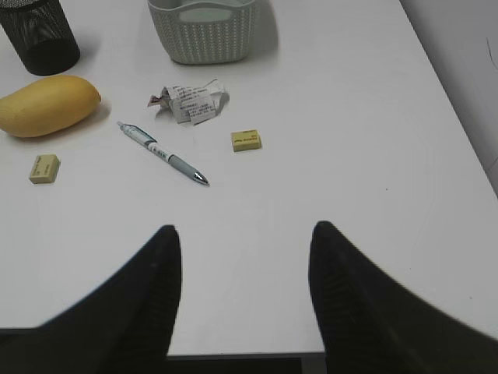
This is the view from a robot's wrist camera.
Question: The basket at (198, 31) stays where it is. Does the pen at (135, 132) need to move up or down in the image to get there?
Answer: up

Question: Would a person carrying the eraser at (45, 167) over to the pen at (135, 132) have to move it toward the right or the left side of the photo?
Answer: right

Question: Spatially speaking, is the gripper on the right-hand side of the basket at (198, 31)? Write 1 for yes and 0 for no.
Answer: 1

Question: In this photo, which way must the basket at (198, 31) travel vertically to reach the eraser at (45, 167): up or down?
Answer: down

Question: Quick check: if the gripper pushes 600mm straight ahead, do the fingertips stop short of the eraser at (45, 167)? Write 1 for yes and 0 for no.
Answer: 0

